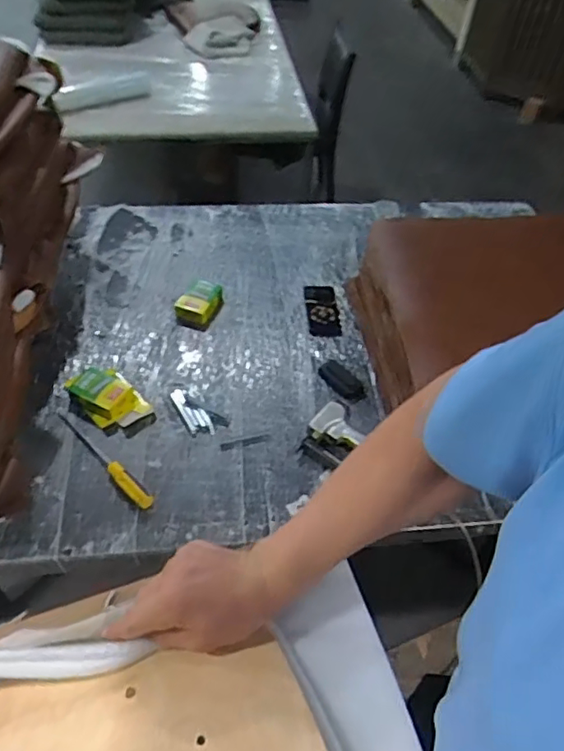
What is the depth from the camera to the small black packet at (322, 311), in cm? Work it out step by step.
Edges: (318, 286), (326, 337)
Actual size across the line of sight ≈ 12.7 cm
Size in the image = √((326 − 318)² + (337 − 286)²) = 52 px
Focal length ≈ 590 px
Depth = focal length × actual size ÷ size in the image = 590 × 12.7 ÷ 52 = 144.1 cm
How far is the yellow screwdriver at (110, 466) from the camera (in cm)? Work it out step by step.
Edges: (58, 412), (150, 508)
Actual size across the line of sight ≈ 25.0 cm
Size in the image = √((150 − 58)² + (508 − 412)²) = 133 px
Depth = focal length × actual size ÷ size in the image = 590 × 25.0 ÷ 133 = 110.9 cm
